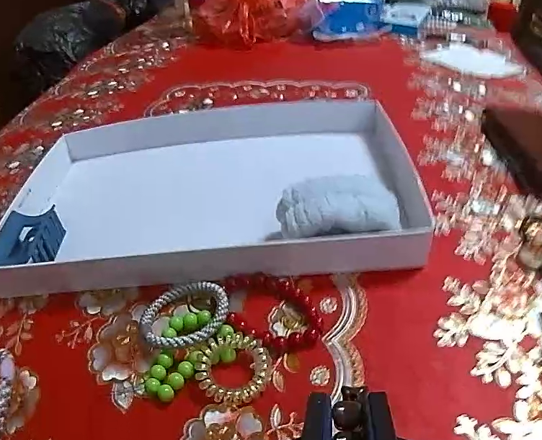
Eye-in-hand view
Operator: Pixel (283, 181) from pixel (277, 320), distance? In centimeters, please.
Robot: Around 15.2 cm.
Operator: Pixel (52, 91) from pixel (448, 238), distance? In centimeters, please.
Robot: Around 70.2 cm.
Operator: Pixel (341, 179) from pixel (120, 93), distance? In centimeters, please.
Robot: Around 46.5 cm.
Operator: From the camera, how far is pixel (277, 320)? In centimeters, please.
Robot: Around 26.9 cm.
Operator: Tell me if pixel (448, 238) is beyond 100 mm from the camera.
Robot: Yes.
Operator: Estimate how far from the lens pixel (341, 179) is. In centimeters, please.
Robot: Around 29.6 cm.
